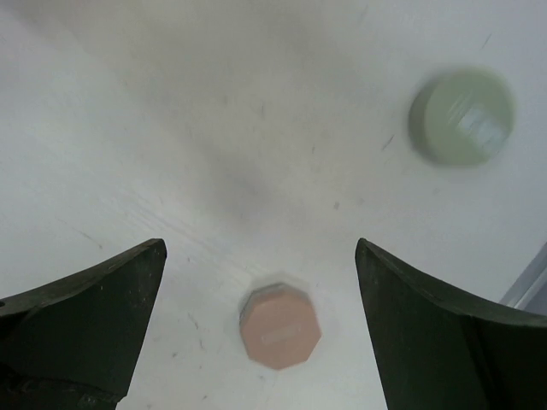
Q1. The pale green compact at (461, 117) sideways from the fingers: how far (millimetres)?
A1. 152 mm right, more or less.

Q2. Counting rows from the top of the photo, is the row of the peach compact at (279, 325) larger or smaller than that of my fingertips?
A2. The row number is larger for the peach compact at (279, 325).

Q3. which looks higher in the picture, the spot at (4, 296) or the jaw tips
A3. In the picture, the jaw tips appear higher than the spot at (4, 296).

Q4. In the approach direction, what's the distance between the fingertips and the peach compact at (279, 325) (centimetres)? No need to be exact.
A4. Approx. 2 cm.

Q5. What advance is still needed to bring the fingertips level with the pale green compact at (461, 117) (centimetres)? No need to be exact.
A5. 14 cm along the approach axis.

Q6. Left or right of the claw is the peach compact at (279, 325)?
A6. Confirmed: right.

